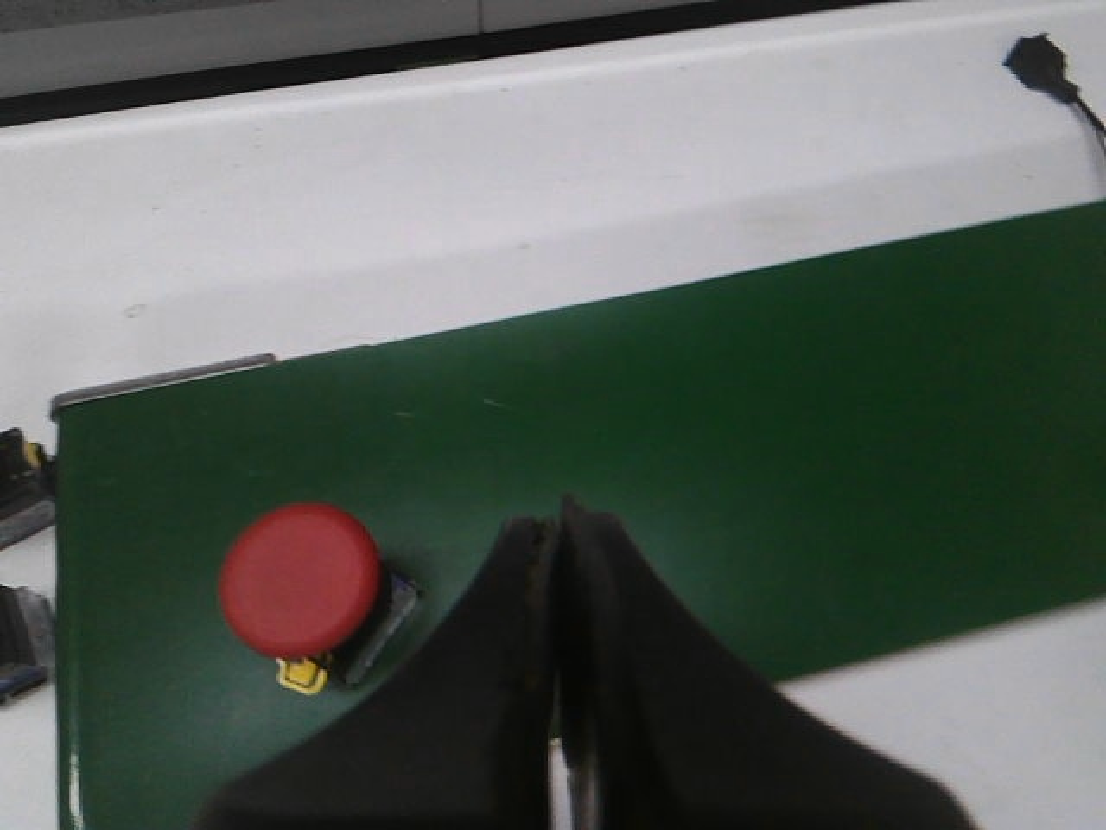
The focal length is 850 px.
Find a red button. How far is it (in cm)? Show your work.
Position in the image: (301, 571)
Opposite edges: (247, 528), (351, 632)
Size in pixels = sqrt((351 - 247)^2 + (632 - 528)^2) = 147 px
Actual size ≈ 4.3 cm
Distance = focal length * actual size / size in pixels = 850 * 4.3 / 147 = 24.9 cm
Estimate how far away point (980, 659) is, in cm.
34.3
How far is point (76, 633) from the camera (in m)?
0.273
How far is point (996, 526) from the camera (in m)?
0.294
